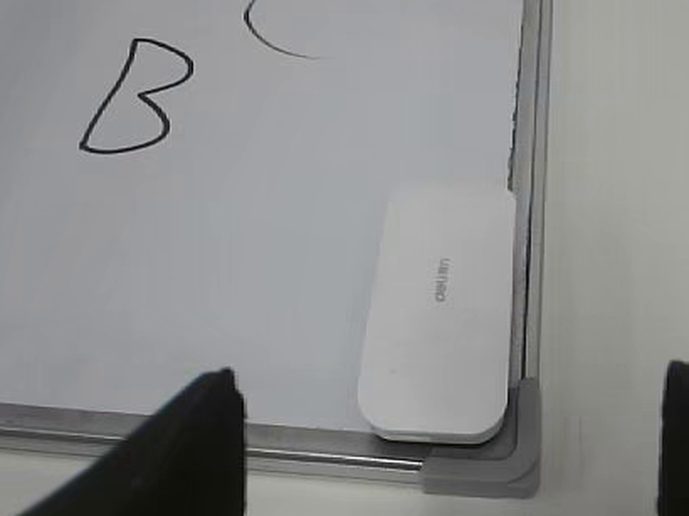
(1) The gripper needs to line up with the grey corner cap located at (498, 464); what side-to-side move does that take (centimeters)? Use signs: + is right.
Solution: 2.2
(2) How far should I advance the hand so its fingertips are level with the grey corner cap located at (498, 464) (centimeters)?
Solution: 16.0
